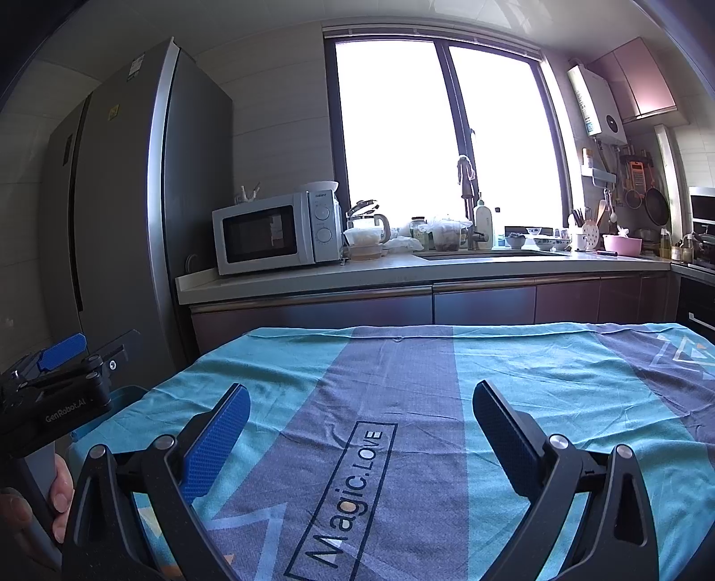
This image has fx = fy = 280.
farther from camera: pixel (546, 175) or the tabletop at (514, 358)?
pixel (546, 175)
farther from camera: pixel (296, 184) or pixel (534, 309)?
pixel (296, 184)
farther from camera: pixel (286, 401) or pixel (215, 166)?
pixel (215, 166)
farther from camera: pixel (400, 258) or pixel (417, 365)?
pixel (400, 258)
